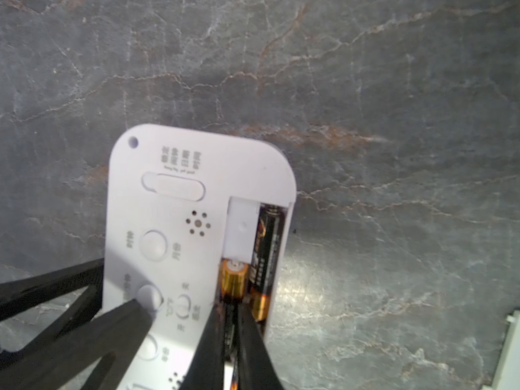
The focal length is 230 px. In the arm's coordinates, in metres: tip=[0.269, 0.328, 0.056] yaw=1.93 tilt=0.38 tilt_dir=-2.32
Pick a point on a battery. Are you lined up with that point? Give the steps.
Battery: at (232, 269)
Going straight down, the gripper lands at: (243, 267)
Gap right in the picture ≈ 0.002 m
Gap up in the picture ≈ 0.022 m
Picture right, in the arm's axes = (cos(yaw), sin(yaw)) = (cos(1.93), sin(1.93)) = (-0.352, 0.936)
Picture up, in the arm's axes = (-sin(yaw), cos(yaw)) = (-0.936, -0.352)
Move = gap right × picture right + gap up × picture up = 0.002 × (-0.352, 0.936) + 0.022 × (-0.936, -0.352) = (-0.021, -0.006) m
New position = tip + move = (0.269, 0.328) + (-0.021, -0.006) = (0.248, 0.322) m
Length of the move = √((-0.021)² + (-0.006)²) = 0.022 m
Lined up (within 0.02 m)? 0.022 ≥ 0.02, so no
